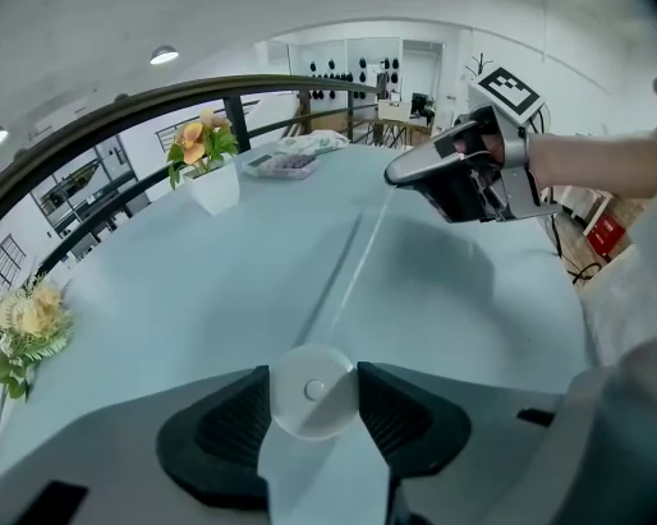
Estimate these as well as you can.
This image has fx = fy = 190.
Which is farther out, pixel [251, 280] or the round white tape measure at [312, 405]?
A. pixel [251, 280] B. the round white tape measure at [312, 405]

A

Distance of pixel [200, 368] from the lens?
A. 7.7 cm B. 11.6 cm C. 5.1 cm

B

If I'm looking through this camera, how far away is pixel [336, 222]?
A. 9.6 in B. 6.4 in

A

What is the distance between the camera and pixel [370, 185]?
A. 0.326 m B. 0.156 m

A

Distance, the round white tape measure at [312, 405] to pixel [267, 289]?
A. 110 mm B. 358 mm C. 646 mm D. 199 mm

A

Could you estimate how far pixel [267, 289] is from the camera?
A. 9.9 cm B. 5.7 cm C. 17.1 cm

C

